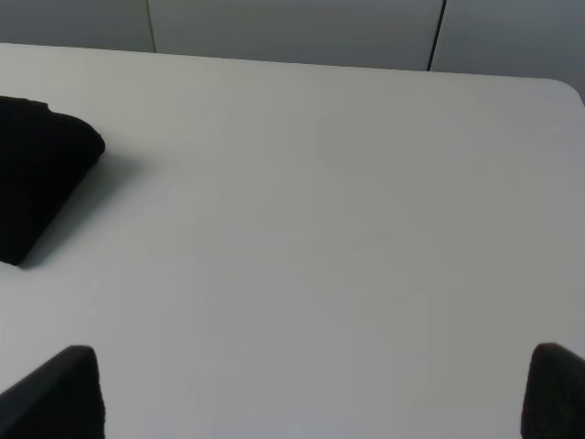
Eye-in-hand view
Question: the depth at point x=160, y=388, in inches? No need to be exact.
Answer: About 15 in

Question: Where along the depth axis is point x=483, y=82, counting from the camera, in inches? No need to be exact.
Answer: About 26 in

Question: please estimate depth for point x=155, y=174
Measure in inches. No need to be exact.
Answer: About 21 in

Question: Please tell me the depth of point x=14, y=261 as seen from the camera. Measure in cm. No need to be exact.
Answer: About 44 cm

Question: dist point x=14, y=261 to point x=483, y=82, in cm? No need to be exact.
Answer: About 53 cm

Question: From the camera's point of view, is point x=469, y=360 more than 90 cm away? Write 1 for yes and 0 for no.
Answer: 0

